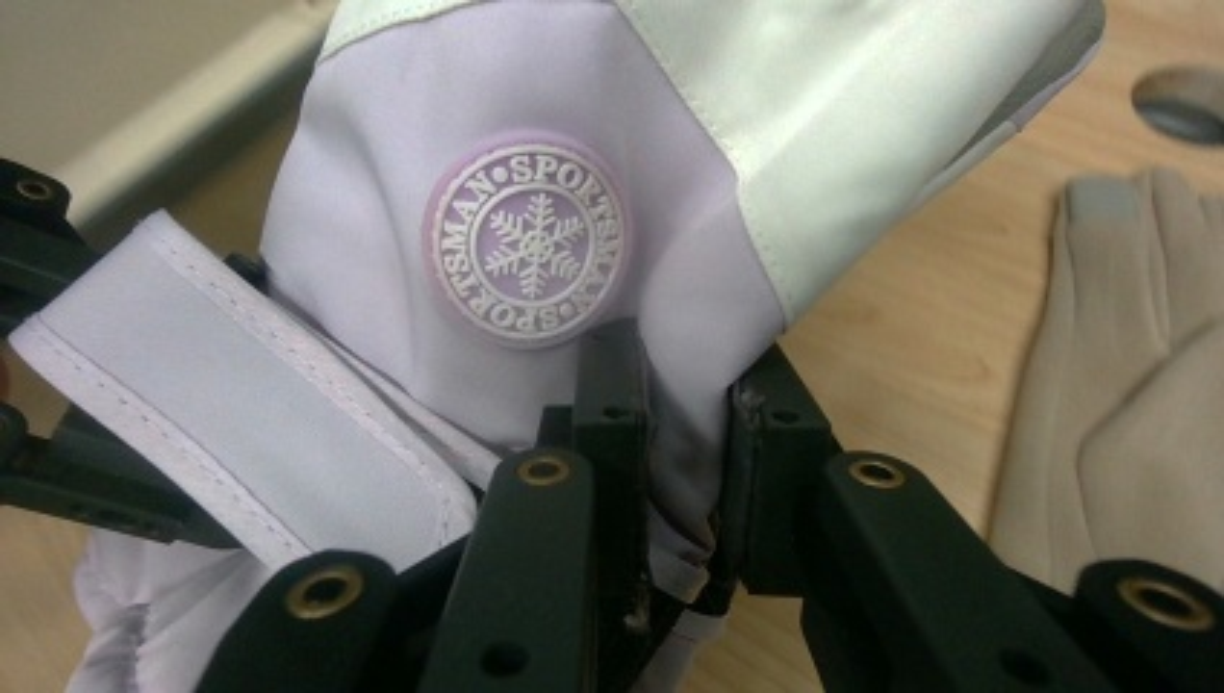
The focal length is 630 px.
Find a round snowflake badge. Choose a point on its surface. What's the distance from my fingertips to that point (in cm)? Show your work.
Where the fingertips would meet: pixel (660, 394), depth ≈ 11.2 cm
Round snowflake badge: pixel (529, 243), depth ≈ 8.4 cm
Ahead = object depth - fingertip depth = 8.4 - 11.2 = -2.8 cm
Right of the fingertips ≈ -2.0 cm
Down from the fingertips ≈ -2.2 cm
Total distance = √(ahead² + right² + down²) = √((-2.8)² + (-2.0)² + (-2.2)²) = 4.1 cm
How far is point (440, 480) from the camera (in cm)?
8.0
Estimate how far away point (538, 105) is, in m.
0.082
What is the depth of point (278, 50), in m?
0.329
